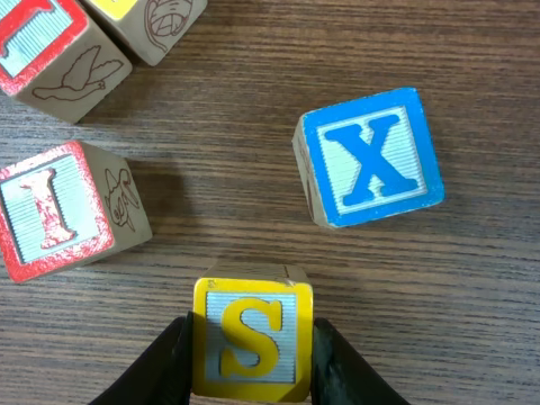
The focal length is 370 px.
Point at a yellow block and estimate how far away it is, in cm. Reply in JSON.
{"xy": [251, 296], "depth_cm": 8.7}
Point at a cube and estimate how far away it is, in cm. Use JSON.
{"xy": [66, 213], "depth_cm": 9.5}
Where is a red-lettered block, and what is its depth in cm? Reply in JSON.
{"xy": [38, 45], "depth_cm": 9.4}
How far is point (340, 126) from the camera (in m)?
0.091
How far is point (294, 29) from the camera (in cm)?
12.4
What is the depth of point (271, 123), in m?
0.124
